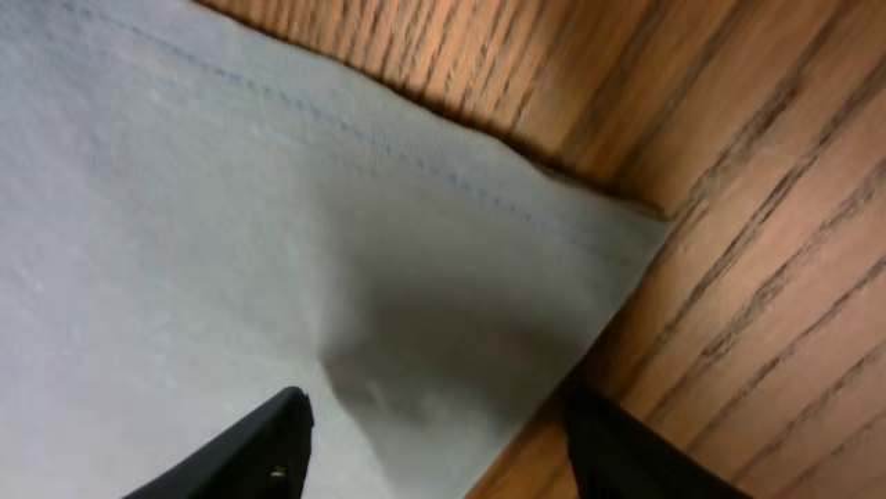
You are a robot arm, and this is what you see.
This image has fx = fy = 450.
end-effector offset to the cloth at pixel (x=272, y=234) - Left: 0.035 metres; up: 0.034 metres; forward: 0.016 metres.
